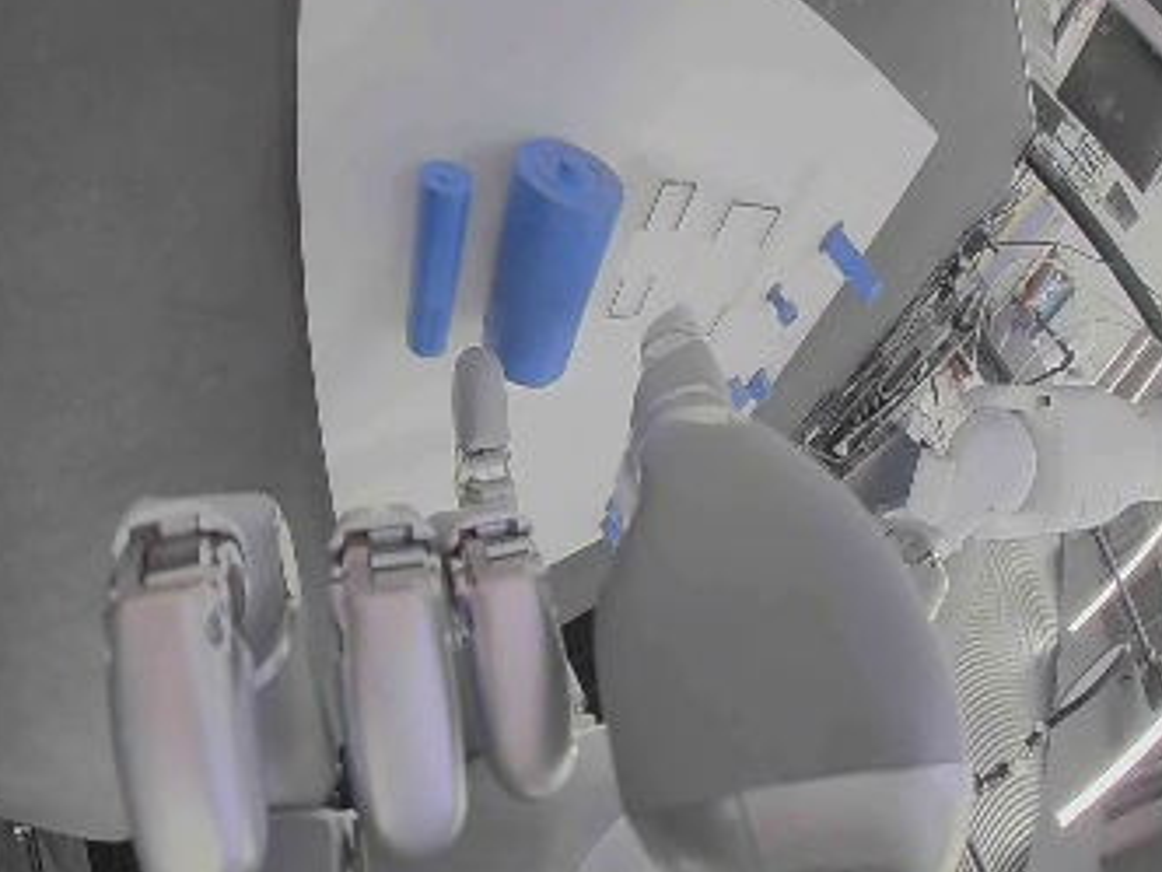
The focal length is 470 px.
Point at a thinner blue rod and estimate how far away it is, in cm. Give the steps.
Location: (435, 253)
Endpoints: (432, 356), (446, 164)
Apparent size = √((446 - 432)² + (356 - 164)²) = 193 px
Actual size ≈ 5.1 cm
Depth = focal length · actual size / apparent size = 470 · 5.1 / 193 = 12.4 cm
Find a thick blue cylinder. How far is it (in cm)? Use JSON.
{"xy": [547, 253], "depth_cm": 12.2}
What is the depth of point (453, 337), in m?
0.164
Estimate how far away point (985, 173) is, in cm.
39.7
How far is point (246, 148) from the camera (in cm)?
8.8
